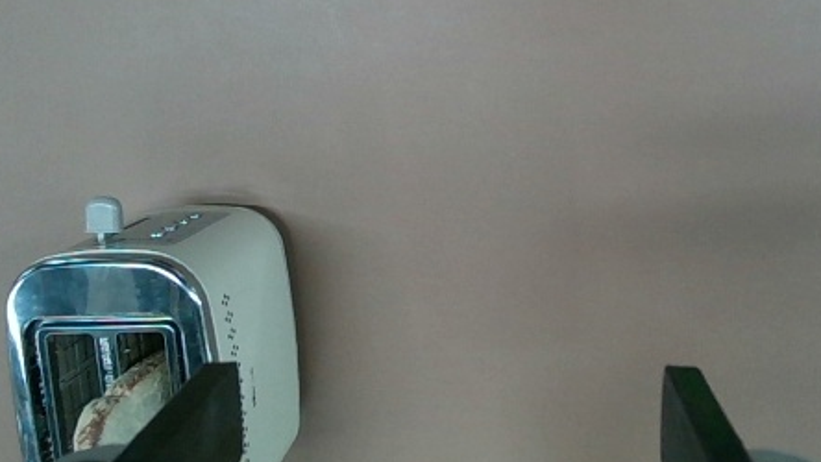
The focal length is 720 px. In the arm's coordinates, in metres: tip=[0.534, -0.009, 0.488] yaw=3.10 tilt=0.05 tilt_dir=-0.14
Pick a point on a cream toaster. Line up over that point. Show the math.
Cream toaster: pixel (117, 316)
Spot straight below the gripper: (512, 162)
Error right in the image ≈ -0.276 m
Error up in the image ≈ -0.088 m
Image right, in the arm's axes = (cos(yaw), sin(yaw)) = (cos(3.10), sin(3.10)) = (-0.999, 0.042)
Image up, in the arm's axes = (-sin(yaw), cos(yaw)) = (-0.042, -0.999)
Move = error right × image right + error up × image up = -0.276 × (-0.999, 0.042) + (-0.088) × (-0.042, -0.999) = (0.279, 0.076) m
New position = tip + move = (0.534, -0.009) + (0.279, 0.076) = (0.813, 0.067) m
Length of the move = √(0.279² + 0.076²) = 0.289 m
Lined up before the move (within 0.02 m)? 0.289 ≥ 0.02, so no
